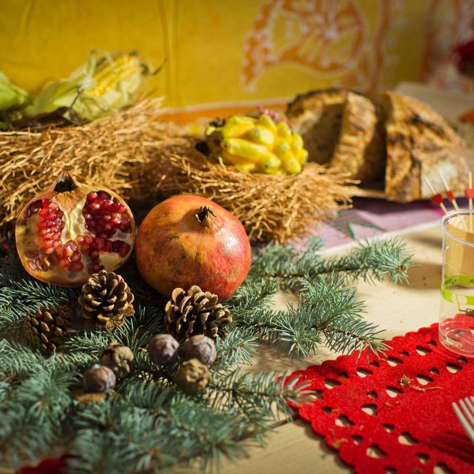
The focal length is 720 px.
Q: Do you know how wide the corn cob at <94, 88> is? Reply in plain English.
A: The corn cob at <94, 88> is roughly 65 millimetres across.
Q: Before the grasp: does the sliced bread loaf at <421, 150> fit within a 200 millimetres grip aperture?
A: yes
